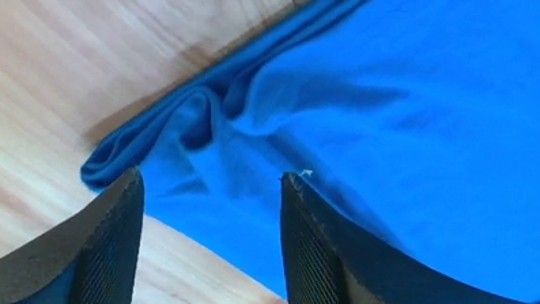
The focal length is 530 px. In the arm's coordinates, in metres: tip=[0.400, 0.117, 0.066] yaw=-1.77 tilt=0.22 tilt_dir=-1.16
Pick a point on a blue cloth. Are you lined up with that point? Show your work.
Blue cloth: pixel (452, 93)
Going straight down, the gripper lands at: (184, 63)
Gap right in the picture: about 0.108 m
Gap up in the picture: about -0.024 m
Picture right, in the arm's axes = (cos(yaw), sin(yaw)) = (cos(-1.77), sin(-1.77)) = (-0.198, -0.980)
Picture up, in the arm's axes = (-sin(yaw), cos(yaw)) = (0.980, -0.198)
Move = gap right * picture right + gap up * picture up = 0.108 * (-0.198, -0.980) + (-0.024) * (0.980, -0.198) = (-0.045, -0.101) m
Target = tip + move = (0.400, 0.117) + (-0.045, -0.101) = (0.355, 0.016) m
Length of the move = sqrt((-0.045)^2 + (-0.101)^2) = 0.111 m
Lined up (within 0.02 m)? 0.111 >= 0.02, so no
